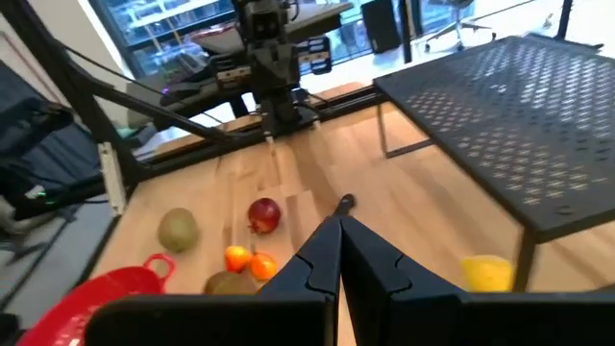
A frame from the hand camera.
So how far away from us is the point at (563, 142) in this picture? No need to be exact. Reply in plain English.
241 mm.

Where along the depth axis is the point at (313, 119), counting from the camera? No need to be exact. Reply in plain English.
About 666 mm.

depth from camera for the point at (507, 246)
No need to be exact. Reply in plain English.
The point at (507, 246) sits about 335 mm away.

